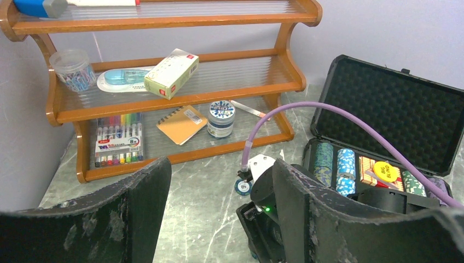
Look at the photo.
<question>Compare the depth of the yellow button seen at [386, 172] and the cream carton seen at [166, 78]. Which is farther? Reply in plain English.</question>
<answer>Farther: the yellow button</answer>
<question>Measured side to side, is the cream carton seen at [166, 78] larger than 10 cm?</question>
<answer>no</answer>
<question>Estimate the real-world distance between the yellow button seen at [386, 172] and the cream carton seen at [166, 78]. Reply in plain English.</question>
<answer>Around 49.7 cm, point to point.</answer>
